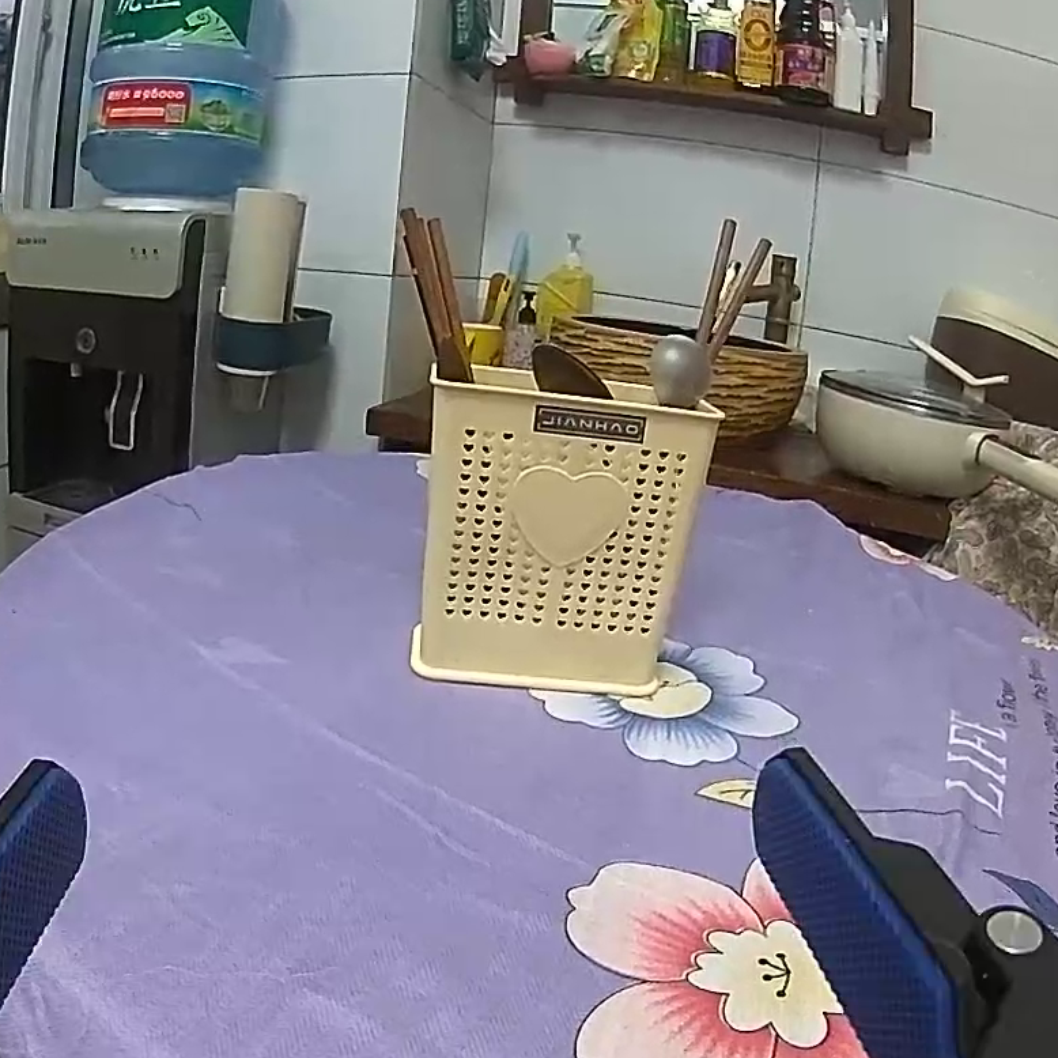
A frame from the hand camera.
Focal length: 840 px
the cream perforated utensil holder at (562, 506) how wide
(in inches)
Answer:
5.1 in
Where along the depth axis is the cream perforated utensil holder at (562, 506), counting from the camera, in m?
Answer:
0.394 m
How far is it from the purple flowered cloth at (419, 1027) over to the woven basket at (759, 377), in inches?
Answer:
38.2 in
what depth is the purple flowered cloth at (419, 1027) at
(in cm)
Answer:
21.6 cm
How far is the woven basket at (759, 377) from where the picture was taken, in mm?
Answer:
1011 mm
